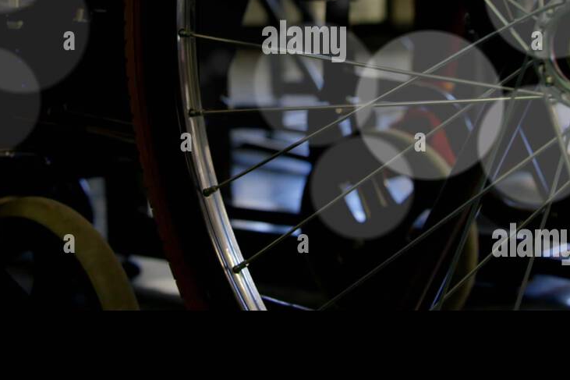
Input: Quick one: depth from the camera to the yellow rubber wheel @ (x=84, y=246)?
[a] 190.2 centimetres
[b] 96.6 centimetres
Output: [b] 96.6 centimetres
